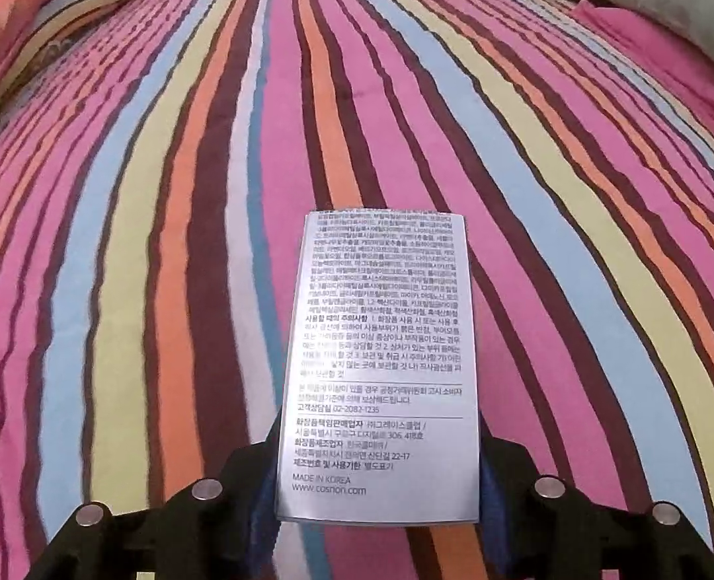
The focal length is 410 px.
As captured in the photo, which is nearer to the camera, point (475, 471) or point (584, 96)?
point (475, 471)

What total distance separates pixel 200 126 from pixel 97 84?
9.45 inches

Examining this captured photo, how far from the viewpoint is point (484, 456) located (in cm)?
8.1

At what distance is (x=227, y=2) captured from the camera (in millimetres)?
519

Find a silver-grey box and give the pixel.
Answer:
(381, 363)

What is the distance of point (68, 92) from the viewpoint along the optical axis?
368mm

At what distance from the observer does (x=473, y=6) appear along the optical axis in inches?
18.28

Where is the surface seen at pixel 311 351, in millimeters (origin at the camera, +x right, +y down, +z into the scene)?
(-11, 15, 95)

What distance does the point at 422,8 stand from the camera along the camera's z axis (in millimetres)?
445

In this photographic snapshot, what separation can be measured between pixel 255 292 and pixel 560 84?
1.108 feet

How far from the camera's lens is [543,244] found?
0.662 ft

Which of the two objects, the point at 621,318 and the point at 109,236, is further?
the point at 109,236

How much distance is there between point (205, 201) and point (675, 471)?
11.31 inches

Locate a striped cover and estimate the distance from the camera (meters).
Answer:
[126,256], 0.206 meters

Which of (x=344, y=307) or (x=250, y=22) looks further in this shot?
(x=250, y=22)

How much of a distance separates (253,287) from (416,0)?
0.52 metres

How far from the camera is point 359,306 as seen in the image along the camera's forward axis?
9.9 centimetres

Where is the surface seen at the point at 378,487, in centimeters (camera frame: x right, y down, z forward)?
(0.4, 4.2, 7.9)

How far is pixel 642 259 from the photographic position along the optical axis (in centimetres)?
19.7
